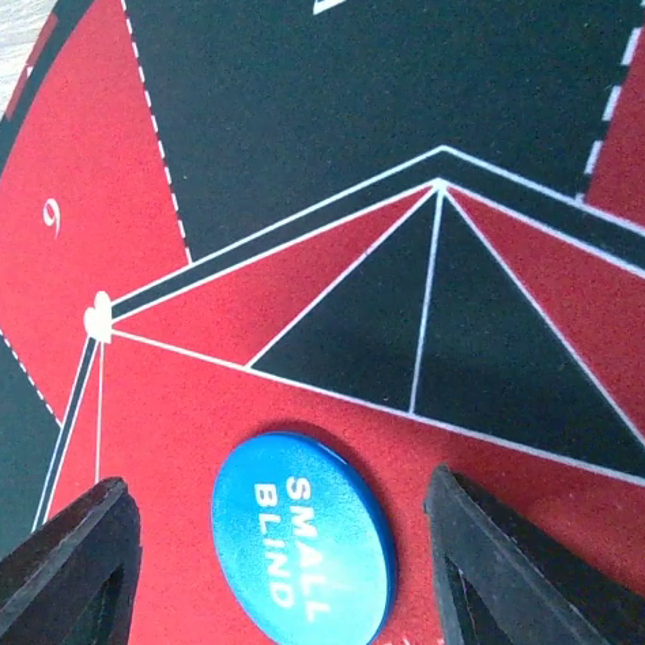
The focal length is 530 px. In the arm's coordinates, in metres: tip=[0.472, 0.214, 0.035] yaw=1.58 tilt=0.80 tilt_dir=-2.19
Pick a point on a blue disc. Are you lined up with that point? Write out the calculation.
Blue disc: at (302, 525)
Spot straight below the gripper: (329, 483)
Gap right in the picture ≈ -0.007 m
Gap up in the picture ≈ -0.011 m
Picture right, in the arm's axes = (cos(yaw), sin(yaw)) = (cos(1.58), sin(1.58)) = (-0.009, 1.000)
Picture up, in the arm's axes = (-sin(yaw), cos(yaw)) = (-1.000, -0.009)
Move = gap right × picture right + gap up × picture up = -0.007 × (-0.009, 1.000) + (-0.011) × (-1.000, -0.009) = (0.011, -0.007) m
Target = tip + move = (0.472, 0.214) + (0.011, -0.007) = (0.483, 0.207) m
Length of the move = √(0.011² + (-0.007)²) = 0.013 m
Lined up (within 0.02 m)? 0.013 < 0.02, so yes
